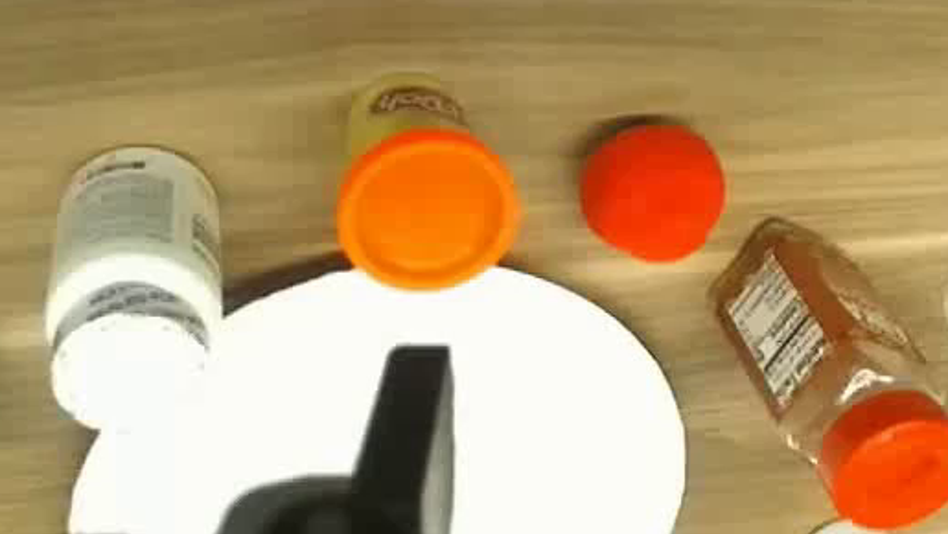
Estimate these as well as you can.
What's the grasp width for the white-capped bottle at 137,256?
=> 4.3 cm
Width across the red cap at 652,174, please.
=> 4.5 cm
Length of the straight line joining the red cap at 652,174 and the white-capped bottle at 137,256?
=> 15.2 cm
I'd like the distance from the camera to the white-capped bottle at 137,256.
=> 35.6 cm
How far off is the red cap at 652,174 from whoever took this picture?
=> 41.1 cm
